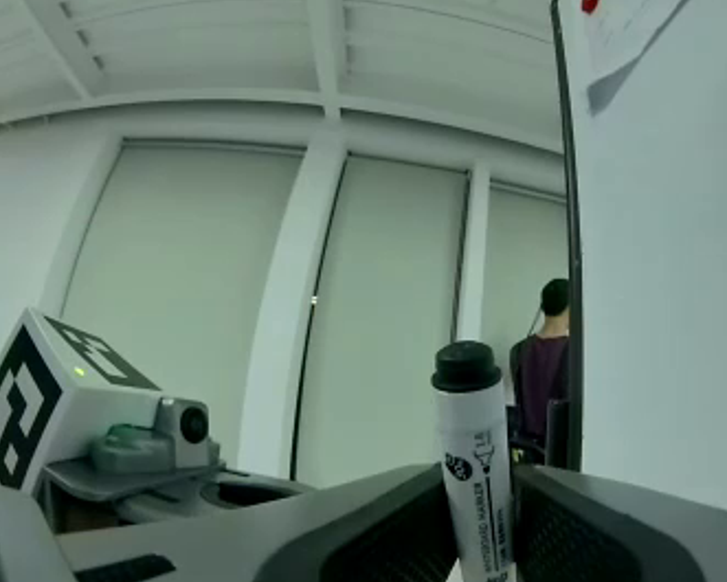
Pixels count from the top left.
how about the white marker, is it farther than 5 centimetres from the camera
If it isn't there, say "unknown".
yes

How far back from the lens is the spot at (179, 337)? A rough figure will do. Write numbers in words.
one hundred sixty-nine centimetres

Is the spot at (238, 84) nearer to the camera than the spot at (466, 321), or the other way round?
the spot at (466, 321)

